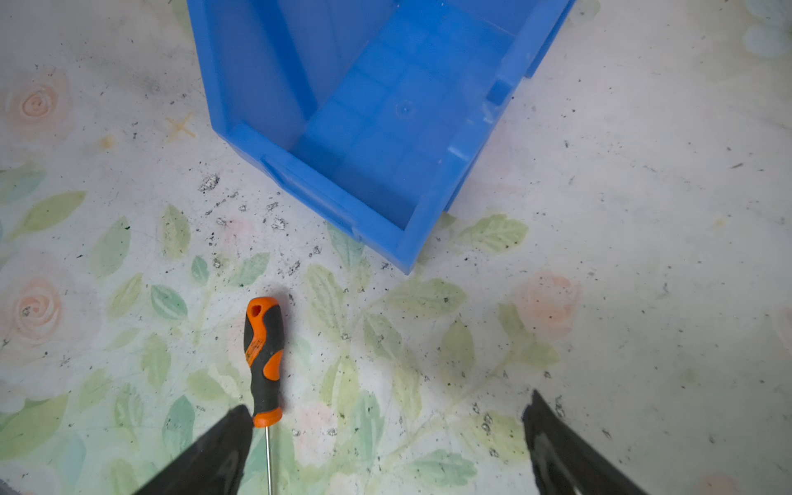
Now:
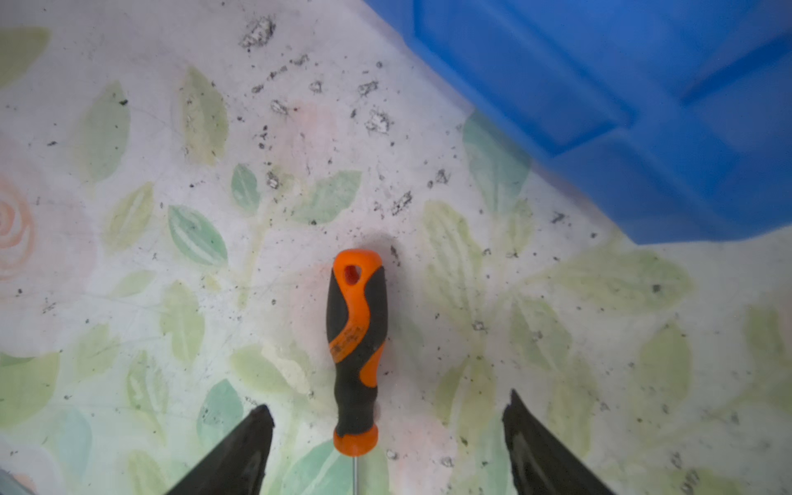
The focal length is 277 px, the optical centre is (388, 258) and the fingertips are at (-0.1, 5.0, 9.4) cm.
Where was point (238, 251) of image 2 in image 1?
[194, 308]
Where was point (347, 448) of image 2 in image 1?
[258, 422]
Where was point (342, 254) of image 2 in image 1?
[252, 300]
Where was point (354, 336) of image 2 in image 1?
[257, 346]
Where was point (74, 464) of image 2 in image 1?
[70, 477]
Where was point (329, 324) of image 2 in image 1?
[244, 342]
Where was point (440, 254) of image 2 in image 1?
[318, 295]
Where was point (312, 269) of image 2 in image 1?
[241, 314]
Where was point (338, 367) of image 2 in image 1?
[251, 369]
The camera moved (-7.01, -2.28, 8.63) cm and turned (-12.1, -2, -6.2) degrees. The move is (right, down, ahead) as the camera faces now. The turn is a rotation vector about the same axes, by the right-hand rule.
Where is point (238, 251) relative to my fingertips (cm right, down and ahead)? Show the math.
In image 1: (194, 308)
Lens distortion: small
With the camera's turn undone = (194, 308) rotated by (12.1, 2, 6.2) degrees = (208, 229)
Shift in x = 208 - 238 = -30 px
Pixels from centre = 208 - 388 = -180 px
Depth = (focal length × move right - pixels from centre × move ahead) / shift = (277 × (-7.01) - (-180) × 8.63) / (-30) = (-1941.77 - (-1553.4)) / (-30) = -388.37 / (-30) = 12.9 cm
Right of the camera = (x - centre x) × depth / focal length = (238 - 388) × 12.9 / 277 = -7.0 cm
Down from the camera = (y - centre y) × depth / focal length = (251 - 258) × 12.9 / 277 = -0.3 cm
Offset = (right, down, depth) - fingertips = (-7.0, -0.3, 12.9) - (-0.1, 5.0, 9.4) = (-6.9, -5.3, 3.5) cm
Between the fingers? no
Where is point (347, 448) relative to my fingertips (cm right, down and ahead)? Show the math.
In image 1: (258, 422)
Lens distortion: small
With the camera's turn undone = (258, 422) rotated by (12.1, 2, 6.2) degrees = (268, 337)
Shift in y = 337 - 448 = -111 px
Pixels from centre = 337 - 258 = 79 px
Depth = (focal length × move down - pixels from centre × move ahead) / shift = (277 × (-2.28) - 79 × 8.63) / (-111) = (-631.56 - 681.77) / (-111) = -1313.33 / (-111) = 11.8 cm
Right of the camera ≈ -1.8 cm
Down from the camera ≈ 7.5 cm
Offset = (right, down, depth) - fingertips = (-1.8, 7.5, 11.8) - (-0.1, 5.0, 9.4) = (-1.7, 2.5, 2.4) cm
Between the fingers? no
